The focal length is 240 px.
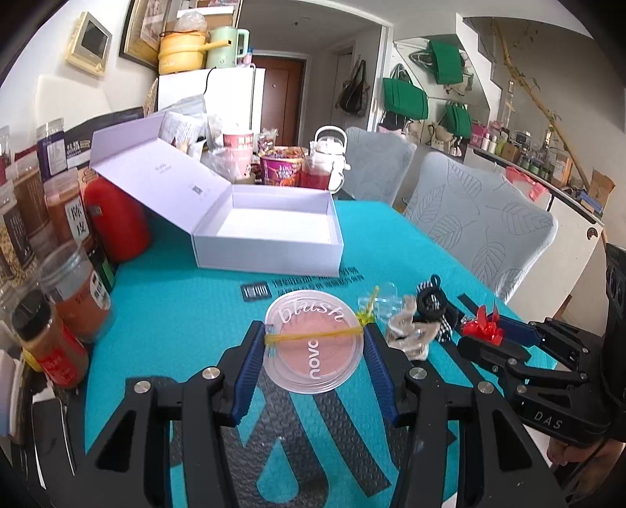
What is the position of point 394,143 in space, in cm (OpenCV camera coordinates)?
(33.4, -49.2, 84.8)

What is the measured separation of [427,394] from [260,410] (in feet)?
0.588

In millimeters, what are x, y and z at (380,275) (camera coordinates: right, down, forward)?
(112, 18, 379)

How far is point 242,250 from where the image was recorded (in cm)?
33.4

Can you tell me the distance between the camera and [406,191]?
2.094 meters

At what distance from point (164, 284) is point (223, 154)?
1.034 ft

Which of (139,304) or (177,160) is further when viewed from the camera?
(177,160)

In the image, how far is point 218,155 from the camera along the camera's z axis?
45.6cm

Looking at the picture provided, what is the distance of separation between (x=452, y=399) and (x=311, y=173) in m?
0.598

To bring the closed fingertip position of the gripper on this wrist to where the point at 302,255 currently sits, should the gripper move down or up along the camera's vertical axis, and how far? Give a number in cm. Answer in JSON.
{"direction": "up", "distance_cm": 4.8}

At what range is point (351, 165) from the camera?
101.0 cm

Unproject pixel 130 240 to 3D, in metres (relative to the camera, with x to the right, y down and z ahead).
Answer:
(-0.314, -0.041, 0.328)

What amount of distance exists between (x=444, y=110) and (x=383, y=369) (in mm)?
2771

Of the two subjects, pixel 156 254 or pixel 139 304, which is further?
pixel 156 254

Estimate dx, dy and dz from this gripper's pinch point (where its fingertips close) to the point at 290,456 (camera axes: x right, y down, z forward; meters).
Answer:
(-0.018, 0.130, 0.027)

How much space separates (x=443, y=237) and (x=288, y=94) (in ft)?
12.576

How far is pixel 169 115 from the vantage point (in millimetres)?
507

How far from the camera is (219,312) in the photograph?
282 mm

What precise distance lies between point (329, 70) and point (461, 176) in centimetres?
312.4

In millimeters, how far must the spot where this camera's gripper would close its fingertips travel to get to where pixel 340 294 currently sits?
209

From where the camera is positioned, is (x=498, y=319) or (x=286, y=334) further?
(x=498, y=319)

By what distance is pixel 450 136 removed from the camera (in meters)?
1.949

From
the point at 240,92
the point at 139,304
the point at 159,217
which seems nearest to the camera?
the point at 139,304

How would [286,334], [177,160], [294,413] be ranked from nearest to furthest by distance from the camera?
[286,334]
[294,413]
[177,160]

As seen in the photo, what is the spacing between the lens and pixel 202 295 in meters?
0.302

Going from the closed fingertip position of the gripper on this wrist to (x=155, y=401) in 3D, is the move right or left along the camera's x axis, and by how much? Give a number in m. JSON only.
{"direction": "left", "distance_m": 0.053}

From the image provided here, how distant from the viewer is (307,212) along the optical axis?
53.2 cm
